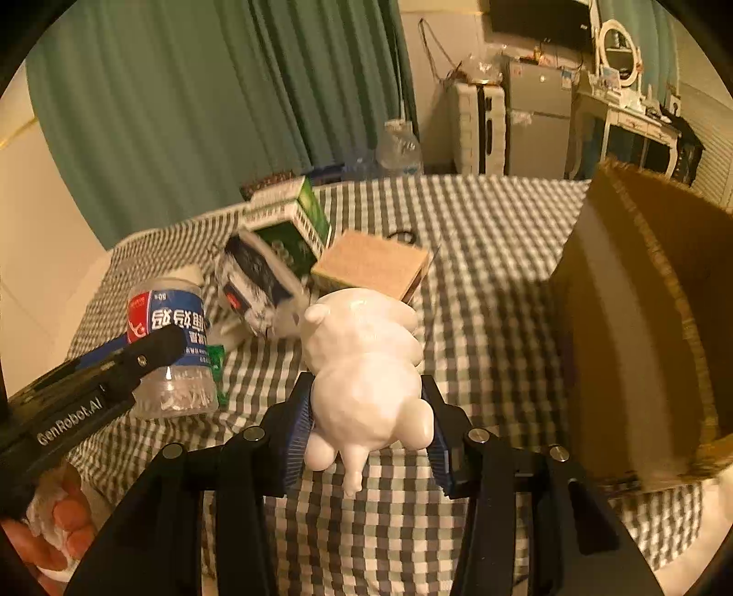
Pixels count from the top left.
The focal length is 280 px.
Along the camera's viewing axis, the flat tan box located at (374, 268) is 276mm out.
Along the camera's viewing axis, the white figurine located at (362, 372) is 96mm out.
From the lens, the jar located at (181, 390) is about 141mm away.
Of the spot at pixel (310, 331) and the spot at pixel (557, 247), the more distant from the viewpoint is the spot at pixel (557, 247).
Measured from the camera, the spot at pixel (562, 358) is 205mm away.
Along the optical axis, the spot at pixel (269, 175) is offset behind the spot at pixel (589, 381) by 1407mm.
